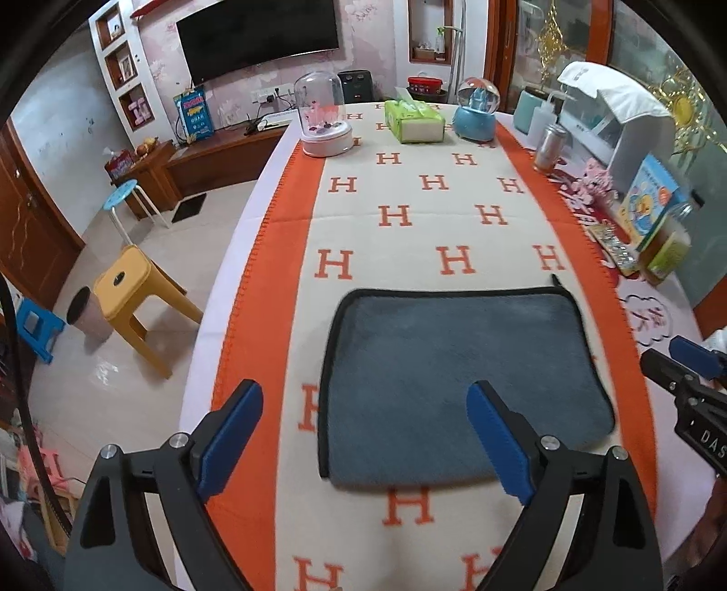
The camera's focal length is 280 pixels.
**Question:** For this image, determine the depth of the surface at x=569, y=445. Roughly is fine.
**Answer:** 18 cm.

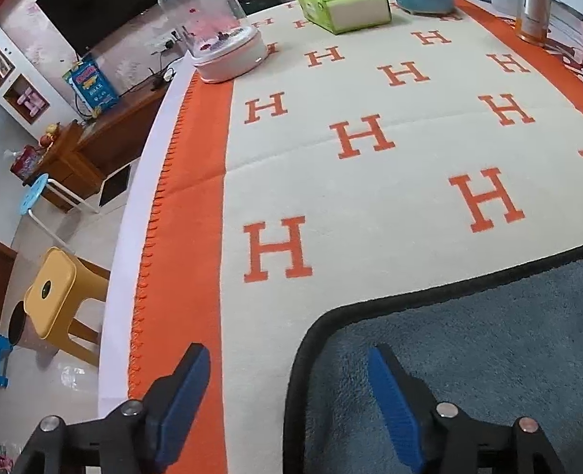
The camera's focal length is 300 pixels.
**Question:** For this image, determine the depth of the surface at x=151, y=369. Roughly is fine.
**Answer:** 18 cm.

